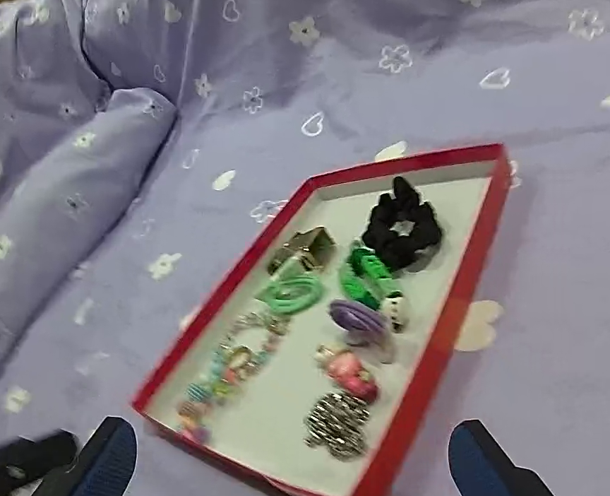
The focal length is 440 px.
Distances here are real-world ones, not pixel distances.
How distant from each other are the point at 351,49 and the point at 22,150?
2.235ft

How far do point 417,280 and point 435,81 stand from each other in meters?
0.294

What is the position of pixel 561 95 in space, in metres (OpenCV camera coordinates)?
(0.243, -0.152, 0.344)

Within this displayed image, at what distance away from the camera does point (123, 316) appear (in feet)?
1.518

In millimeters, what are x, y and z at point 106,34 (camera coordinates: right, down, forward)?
(-408, -463, 772)

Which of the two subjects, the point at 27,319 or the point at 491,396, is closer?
the point at 491,396

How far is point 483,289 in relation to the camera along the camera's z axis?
0.249 meters

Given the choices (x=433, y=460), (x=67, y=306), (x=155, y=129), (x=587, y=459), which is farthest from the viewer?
(x=155, y=129)

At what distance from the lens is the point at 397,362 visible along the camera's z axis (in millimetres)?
239

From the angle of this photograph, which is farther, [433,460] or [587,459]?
[433,460]

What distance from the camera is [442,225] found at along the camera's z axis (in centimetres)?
32.4

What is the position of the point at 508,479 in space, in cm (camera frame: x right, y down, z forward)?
(4.6, 4.9, 7.8)

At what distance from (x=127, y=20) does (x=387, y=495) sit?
2.877 ft

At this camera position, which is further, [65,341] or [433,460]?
[65,341]

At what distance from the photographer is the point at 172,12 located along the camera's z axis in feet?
2.172

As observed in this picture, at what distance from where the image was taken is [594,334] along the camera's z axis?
0.183 m

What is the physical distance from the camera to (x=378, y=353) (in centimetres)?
24.6

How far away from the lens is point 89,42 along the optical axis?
31.65 inches

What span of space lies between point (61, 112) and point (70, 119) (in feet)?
0.092

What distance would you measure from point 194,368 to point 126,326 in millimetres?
154

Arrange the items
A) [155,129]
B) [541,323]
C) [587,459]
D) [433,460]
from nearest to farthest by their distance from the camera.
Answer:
[587,459]
[433,460]
[541,323]
[155,129]

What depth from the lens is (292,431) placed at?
0.237 metres

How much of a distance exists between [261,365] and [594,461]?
0.226 metres
